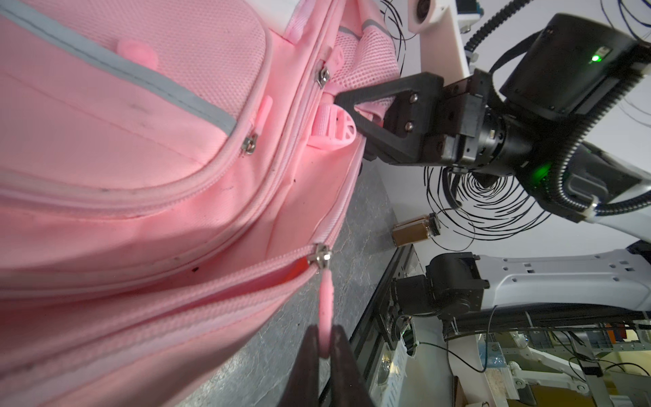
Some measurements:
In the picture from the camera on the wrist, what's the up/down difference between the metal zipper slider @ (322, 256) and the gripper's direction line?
up: 0.024 meters
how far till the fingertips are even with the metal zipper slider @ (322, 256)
around 0.018 meters
